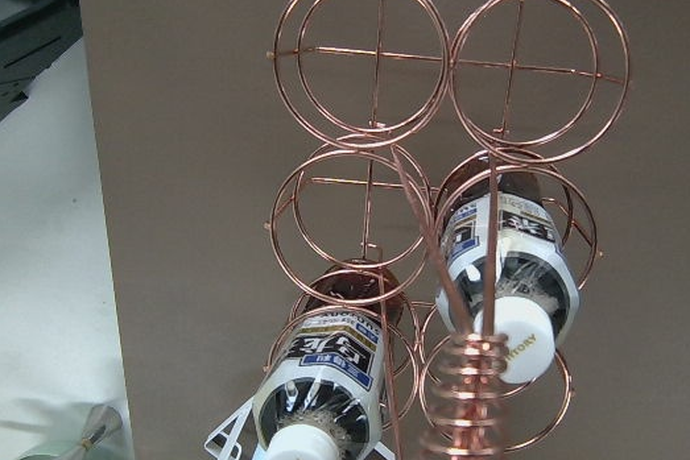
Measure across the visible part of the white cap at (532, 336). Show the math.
Physical size ≈ 1.9 cm
Opposite edges: (508, 340), (553, 334)
Apparent size = √((553 - 508)² + (340 - 334)²) = 45 px
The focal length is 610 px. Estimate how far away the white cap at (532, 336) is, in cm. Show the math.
Distance = focal length · physical size / apparent size = 610 · 1.9 / 45 = 25.8 cm
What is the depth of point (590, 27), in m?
0.472
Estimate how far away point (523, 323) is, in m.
0.255
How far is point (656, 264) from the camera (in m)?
0.540
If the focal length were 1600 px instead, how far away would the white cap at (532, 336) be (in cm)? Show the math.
Distance = focal length · physical size / apparent size = 1600 · 1.9 / 45 = 67.6 cm
